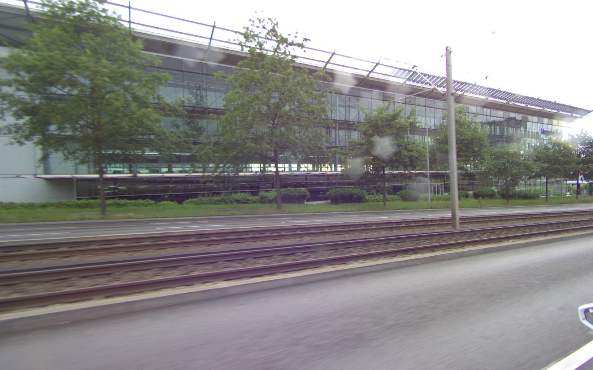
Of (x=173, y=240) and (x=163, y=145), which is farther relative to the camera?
(x=163, y=145)

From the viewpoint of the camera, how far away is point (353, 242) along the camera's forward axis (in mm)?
8644

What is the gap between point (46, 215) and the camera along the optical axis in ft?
55.0

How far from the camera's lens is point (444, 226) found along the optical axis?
40.6 feet

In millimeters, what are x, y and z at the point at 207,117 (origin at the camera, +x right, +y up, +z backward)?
(-7595, 5565, -25223)

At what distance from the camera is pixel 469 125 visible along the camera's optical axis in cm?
3416

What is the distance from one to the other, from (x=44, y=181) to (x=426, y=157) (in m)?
39.2

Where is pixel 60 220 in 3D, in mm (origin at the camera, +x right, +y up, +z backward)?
(-12995, -1751, -16623)

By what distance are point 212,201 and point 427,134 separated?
25.8 m

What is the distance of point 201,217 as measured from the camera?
62.1 ft

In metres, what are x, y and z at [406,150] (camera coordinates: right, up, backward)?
(9.90, 3.24, -27.93)

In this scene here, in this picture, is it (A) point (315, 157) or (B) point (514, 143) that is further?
(B) point (514, 143)

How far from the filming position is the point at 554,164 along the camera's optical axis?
45480 millimetres

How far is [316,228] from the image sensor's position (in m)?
12.1

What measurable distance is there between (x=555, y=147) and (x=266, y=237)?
57539 millimetres

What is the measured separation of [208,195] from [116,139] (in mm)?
12457

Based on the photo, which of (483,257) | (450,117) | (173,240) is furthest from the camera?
(450,117)

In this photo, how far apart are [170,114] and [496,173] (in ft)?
137

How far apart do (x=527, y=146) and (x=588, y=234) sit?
3988 cm

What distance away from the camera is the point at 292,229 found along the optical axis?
11719 millimetres

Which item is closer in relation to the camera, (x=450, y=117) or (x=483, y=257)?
(x=483, y=257)

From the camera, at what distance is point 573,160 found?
52580mm

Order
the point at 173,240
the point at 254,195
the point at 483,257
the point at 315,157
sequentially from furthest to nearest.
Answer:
the point at 254,195, the point at 315,157, the point at 173,240, the point at 483,257
